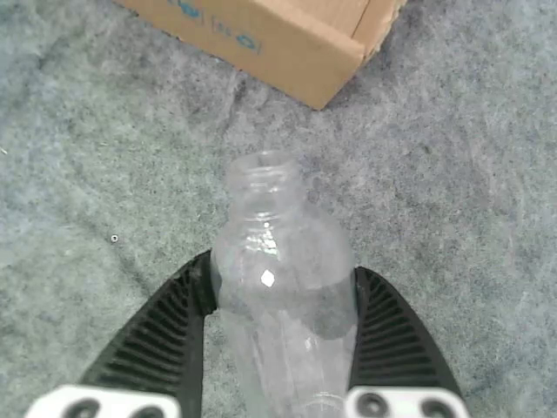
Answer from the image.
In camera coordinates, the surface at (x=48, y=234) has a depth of 15.6 centimeters.
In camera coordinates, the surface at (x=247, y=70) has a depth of 16.9 centimeters.
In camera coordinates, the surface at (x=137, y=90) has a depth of 16.8 centimeters.
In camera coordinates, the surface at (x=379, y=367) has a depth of 8.7 centimeters.
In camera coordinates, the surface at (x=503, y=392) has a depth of 18.3 centimeters.
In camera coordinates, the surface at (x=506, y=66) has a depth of 20.5 centimeters.
